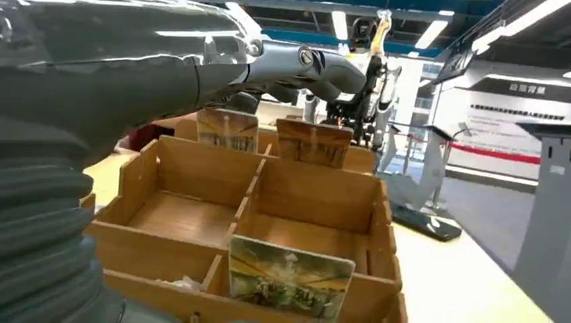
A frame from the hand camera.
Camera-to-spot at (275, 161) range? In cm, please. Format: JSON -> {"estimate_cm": 23.8}
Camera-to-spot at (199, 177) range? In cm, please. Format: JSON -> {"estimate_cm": 25.1}
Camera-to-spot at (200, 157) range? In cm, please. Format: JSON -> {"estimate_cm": 24.5}
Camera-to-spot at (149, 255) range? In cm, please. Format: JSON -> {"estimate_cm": 16.5}
